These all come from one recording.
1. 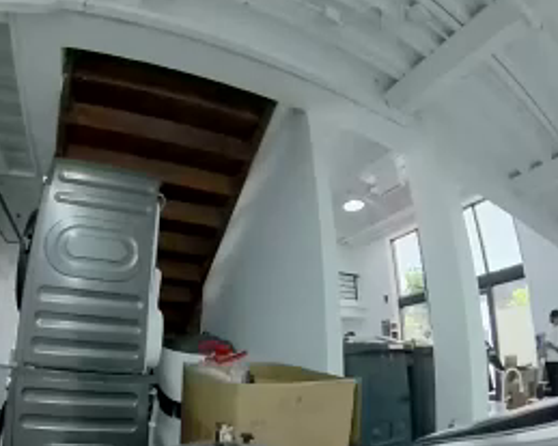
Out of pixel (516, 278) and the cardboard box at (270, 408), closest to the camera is the cardboard box at (270, 408).
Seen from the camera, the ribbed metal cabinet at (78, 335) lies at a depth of 0.9 metres.
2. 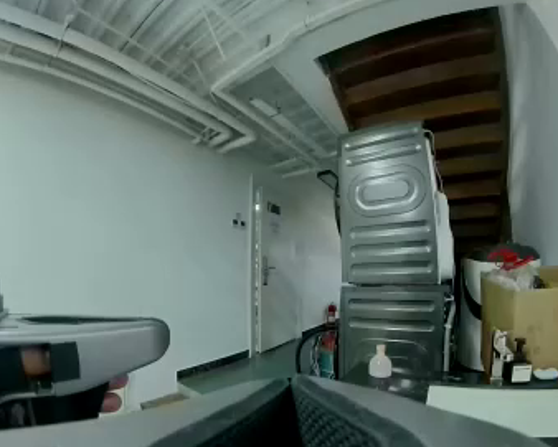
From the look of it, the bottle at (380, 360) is 0.7 metres from the camera.
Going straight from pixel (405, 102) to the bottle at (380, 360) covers 1.9 metres.
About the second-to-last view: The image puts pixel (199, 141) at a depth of 2.1 metres.
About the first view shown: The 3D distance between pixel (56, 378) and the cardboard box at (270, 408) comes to 0.7 metres.
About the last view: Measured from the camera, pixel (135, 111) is 1.9 metres away.
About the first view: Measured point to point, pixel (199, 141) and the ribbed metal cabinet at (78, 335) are 1.5 metres apart.
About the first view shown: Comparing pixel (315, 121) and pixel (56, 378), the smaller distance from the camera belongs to pixel (56, 378).
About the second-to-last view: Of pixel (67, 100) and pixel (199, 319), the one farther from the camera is pixel (199, 319).
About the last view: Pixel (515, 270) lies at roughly 0.8 metres from the camera.
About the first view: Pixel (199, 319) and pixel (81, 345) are 2.1 metres apart.
